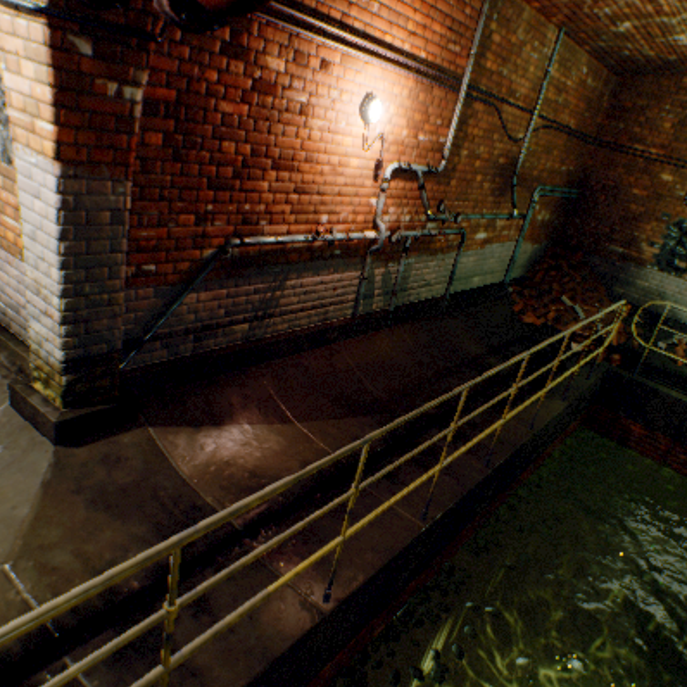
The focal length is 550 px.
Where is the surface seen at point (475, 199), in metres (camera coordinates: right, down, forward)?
(1.91, -2.02, 7.87)

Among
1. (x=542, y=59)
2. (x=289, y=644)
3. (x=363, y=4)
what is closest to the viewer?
(x=289, y=644)

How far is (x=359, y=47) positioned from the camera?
5.02 m

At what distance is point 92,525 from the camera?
3631mm

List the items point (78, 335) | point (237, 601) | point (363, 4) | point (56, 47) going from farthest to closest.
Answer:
point (363, 4) → point (78, 335) → point (237, 601) → point (56, 47)

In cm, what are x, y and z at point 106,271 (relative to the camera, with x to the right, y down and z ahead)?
(-154, -45, 381)

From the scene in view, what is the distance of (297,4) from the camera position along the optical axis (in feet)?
14.3

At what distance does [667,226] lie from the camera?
10111mm

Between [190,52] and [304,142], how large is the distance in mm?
1284

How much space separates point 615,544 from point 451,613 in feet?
13.2

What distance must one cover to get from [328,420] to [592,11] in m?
6.00

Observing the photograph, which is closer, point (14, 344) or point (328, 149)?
point (14, 344)

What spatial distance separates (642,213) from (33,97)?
33.9ft

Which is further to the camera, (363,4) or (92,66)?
(363,4)

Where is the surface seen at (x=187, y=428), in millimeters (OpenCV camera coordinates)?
(-1246, 709, 4563)

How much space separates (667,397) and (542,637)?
4.87m

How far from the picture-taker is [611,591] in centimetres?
968

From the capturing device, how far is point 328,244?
564 cm

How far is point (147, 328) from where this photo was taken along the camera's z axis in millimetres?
4469

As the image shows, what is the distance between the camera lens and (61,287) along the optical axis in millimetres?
3619

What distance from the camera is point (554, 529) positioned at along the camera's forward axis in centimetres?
1019

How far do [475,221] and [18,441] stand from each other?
6422 mm
